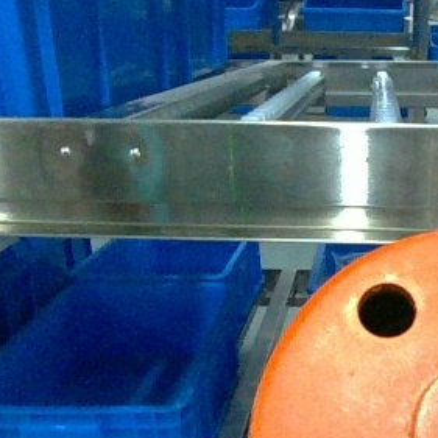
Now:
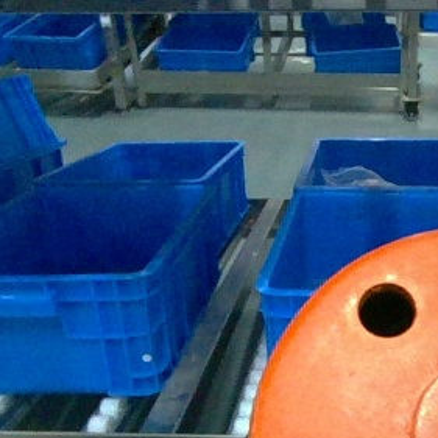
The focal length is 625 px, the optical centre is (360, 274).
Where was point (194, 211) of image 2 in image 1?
[217, 320]
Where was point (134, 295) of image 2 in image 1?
[170, 423]
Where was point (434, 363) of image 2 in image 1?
moved
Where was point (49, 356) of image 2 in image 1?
out of view
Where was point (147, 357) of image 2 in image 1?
out of view
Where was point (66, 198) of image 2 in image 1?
[99, 295]
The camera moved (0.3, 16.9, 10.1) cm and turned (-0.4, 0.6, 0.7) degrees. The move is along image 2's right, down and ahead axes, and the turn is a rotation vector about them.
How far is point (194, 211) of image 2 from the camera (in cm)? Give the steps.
Match in image 1: (217, 320)
Lens distortion: small
Without the rotation = (217, 320) rotated by (0.4, -0.6, -0.7) degrees = (211, 318)
Parallax in y = 318 − 211 = 107 px
Pixels from centre = 318 − 274 = 44 px
Depth = (focal length × move down − pixels from centre × move ahead) ÷ parallax = (625 × 16.9 − 44 × 10.1) ÷ 107 = (10562.5 − 444.4) ÷ 107 = 10118.1 ÷ 107 = 94.6 cm
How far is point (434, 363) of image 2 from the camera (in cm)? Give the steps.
Match in image 1: it moved, so can't triangulate
Estimated depth ≈ 7.6 cm
